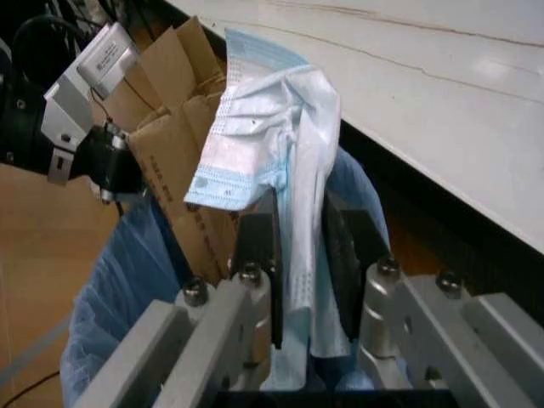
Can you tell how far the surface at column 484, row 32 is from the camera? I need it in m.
0.360 m
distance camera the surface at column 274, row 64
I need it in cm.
15.9 cm
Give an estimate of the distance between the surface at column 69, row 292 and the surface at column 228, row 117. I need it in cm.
121.5 cm
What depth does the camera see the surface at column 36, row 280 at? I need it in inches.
44.0 in
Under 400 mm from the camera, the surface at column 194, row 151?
Yes
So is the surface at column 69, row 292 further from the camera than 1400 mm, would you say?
No
